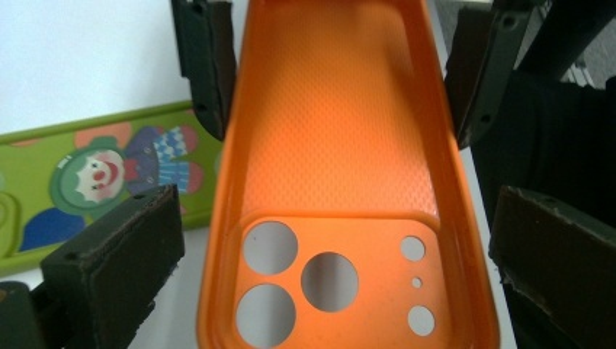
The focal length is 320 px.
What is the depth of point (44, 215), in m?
0.155
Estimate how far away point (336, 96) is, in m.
0.107
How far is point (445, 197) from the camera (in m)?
0.090
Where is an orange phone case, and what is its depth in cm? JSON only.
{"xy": [334, 181], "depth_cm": 9.3}
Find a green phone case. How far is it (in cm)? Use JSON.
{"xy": [102, 175], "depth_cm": 16.5}
